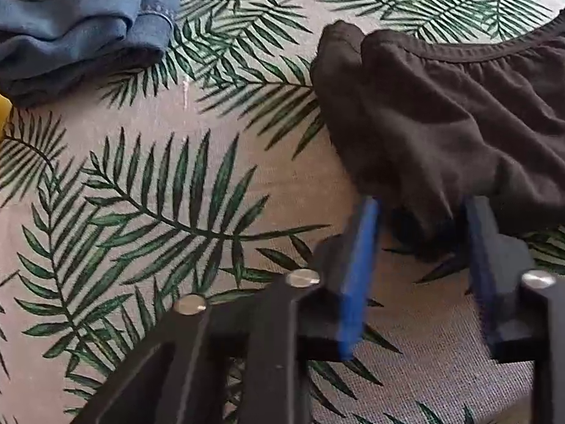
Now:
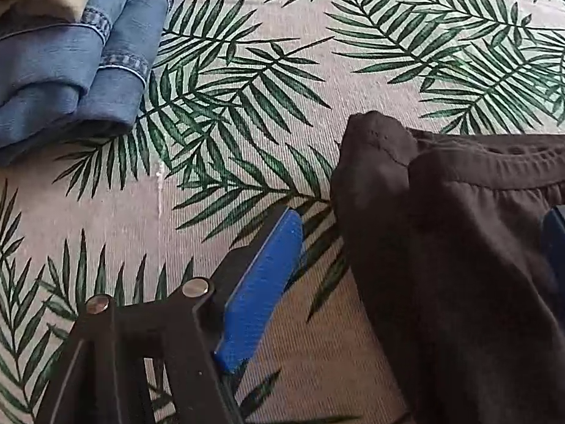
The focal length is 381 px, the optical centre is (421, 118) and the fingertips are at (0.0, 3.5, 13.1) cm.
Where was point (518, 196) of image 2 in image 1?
[441, 64]
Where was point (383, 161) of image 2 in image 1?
[345, 48]
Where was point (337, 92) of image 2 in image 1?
[317, 23]
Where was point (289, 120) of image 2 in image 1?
[282, 42]
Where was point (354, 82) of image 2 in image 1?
[330, 17]
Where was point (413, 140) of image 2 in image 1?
[366, 34]
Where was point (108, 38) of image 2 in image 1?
out of view
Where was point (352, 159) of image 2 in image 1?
[323, 51]
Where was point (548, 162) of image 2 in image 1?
[472, 50]
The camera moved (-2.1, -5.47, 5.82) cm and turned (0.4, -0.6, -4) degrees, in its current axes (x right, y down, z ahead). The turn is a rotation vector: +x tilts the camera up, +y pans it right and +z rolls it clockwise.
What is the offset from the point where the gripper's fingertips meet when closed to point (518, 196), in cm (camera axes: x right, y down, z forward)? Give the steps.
In image 1: (441, 64)
Lens distortion: small
Without the rotation = (441, 64) rotated by (-0.4, 0.6, 4) degrees = (449, 68)
Disparity in y = 68 - 196 = -128 px
Pixels from centre = 68 - 118 = -50 px
Depth = (focal length * move down - pixels from centre * move ahead) / disparity = (381 * (-5.47) - (-50) * 5.82) / (-128) = (-2084.07 - (-291)) / (-128) = -1793.07 / (-128) = 14.0 cm
Right of the camera ~ 3.7 cm
Down from the camera ~ 3.0 cm
Offset = (right, down, depth) - fingertips = (3.7, 3.0, 14.0) - (0.0, 3.5, 13.1) = (3.7, -0.5, 0.9) cm
Between the fingers? maybe
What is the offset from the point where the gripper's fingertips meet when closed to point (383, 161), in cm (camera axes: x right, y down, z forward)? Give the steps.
In image 1: (345, 48)
Lens distortion: small
Without the rotation = (345, 48) rotated by (-0.4, 0.6, 4) degrees = (354, 46)
Disparity in y = 46 - 161 = -115 px
Pixels from centre = 46 - 118 = -72 px
Depth = (focal length * move down - pixels from centre * move ahead) / disparity = (381 * (-5.47) - (-72) * 5.82) / (-115) = (-2084.07 - (-419.04)) / (-115) = -1665.03 / (-115) = 14.5 cm
Right of the camera = (x - centre x) * depth / focal length = (383 - 421) * 14.5 / 381 = -1.4 cm
Down from the camera = (y - centre y) * depth / focal length = (161 - 118) * 14.5 / 381 = 1.6 cm
Offset = (right, down, depth) - fingertips = (-1.4, 1.6, 14.5) - (0.0, 3.5, 13.1) = (-1.4, -1.9, 1.4) cm
Between the fingers? no
